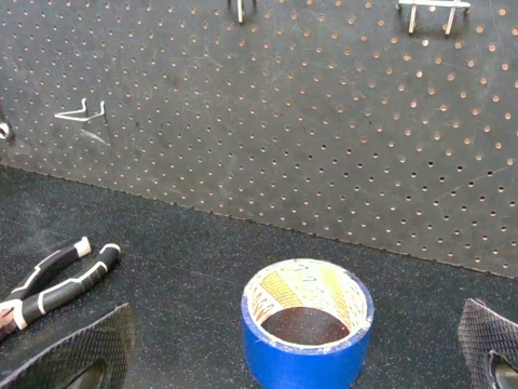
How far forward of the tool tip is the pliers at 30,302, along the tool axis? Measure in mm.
131

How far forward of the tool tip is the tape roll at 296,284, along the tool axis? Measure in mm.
149

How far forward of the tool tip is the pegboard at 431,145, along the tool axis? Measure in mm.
237

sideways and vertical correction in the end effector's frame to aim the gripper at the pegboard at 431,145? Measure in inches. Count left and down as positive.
-4.6, +1.5

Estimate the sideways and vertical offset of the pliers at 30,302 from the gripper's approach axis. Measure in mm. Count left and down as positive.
+217, +133

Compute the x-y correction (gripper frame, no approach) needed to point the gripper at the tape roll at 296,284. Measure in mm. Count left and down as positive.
+5, +127

